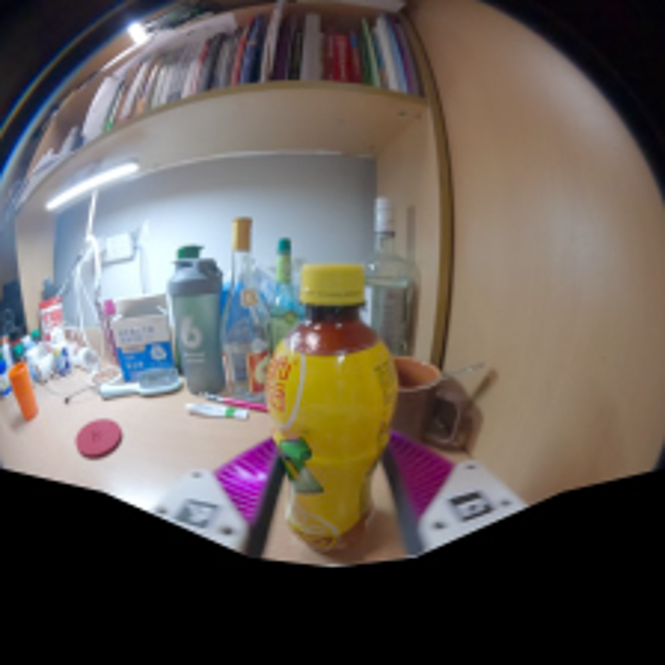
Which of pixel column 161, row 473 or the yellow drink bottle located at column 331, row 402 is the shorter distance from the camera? Looks like the yellow drink bottle located at column 331, row 402.
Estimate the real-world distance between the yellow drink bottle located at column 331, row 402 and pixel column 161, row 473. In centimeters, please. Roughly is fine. 26 cm
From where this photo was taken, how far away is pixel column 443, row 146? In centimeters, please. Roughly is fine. 26 cm, roughly.
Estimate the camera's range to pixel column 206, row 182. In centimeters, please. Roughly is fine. 54 cm or so.
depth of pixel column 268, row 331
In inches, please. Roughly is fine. About 16 in from the camera.
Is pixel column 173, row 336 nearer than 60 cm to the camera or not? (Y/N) Y
